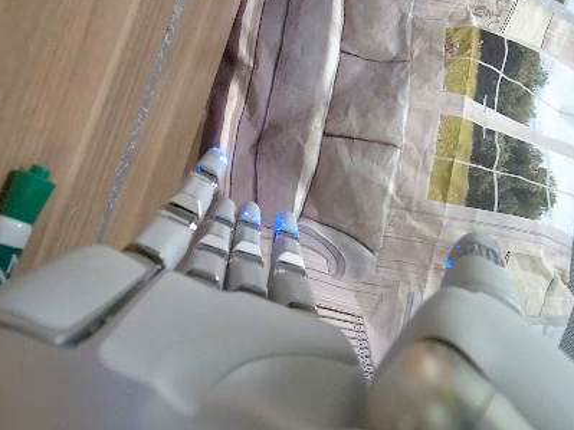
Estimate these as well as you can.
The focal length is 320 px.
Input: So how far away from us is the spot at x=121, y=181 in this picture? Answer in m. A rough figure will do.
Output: 0.31 m
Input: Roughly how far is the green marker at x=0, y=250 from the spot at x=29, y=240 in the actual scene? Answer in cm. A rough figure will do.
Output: 5 cm
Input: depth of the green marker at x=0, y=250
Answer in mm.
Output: 154 mm
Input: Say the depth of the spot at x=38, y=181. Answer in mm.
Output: 163 mm
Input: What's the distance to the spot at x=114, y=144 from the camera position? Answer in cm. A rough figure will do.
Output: 26 cm
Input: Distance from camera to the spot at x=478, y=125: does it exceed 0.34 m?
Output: yes
